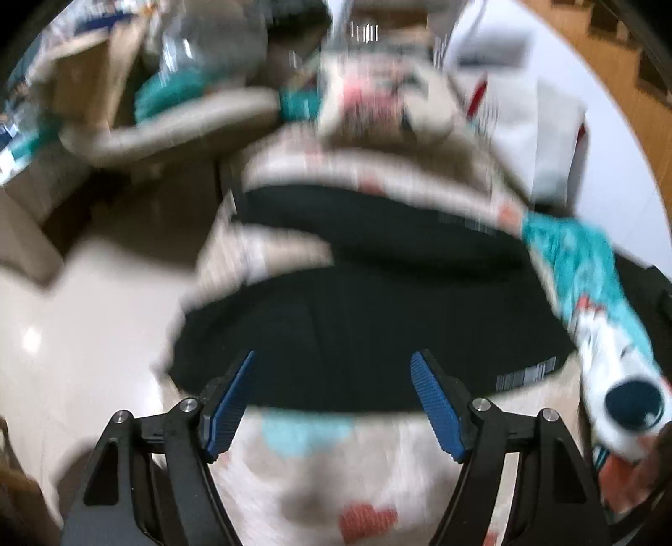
Operator: depth check: the cream fleece blanket at x=336, y=475 beyond the black pants at x=369, y=319?
Robot: nope
Operator: Tell me how far into the scene the surface at x=329, y=182 sits, measured from the camera.
Robot: 42.1cm
Operator: Estimate how far from the lens the surface at x=406, y=471 is.
Robot: 16.4cm
Operator: I'm trying to figure out if the surface at x=205, y=205 or the surface at x=485, y=120 is closer to the camera. Which?
Robot: the surface at x=485, y=120
Operator: For this image, determine the depth of the surface at x=419, y=365.
Robot: 10.2cm
Operator: The surface at x=265, y=212 closer than 10cm to the lens?
Robot: nope
Operator: What's the length of the vector from the cream fleece blanket at x=336, y=475 to the black pants at x=369, y=319?
Robot: 15.1cm
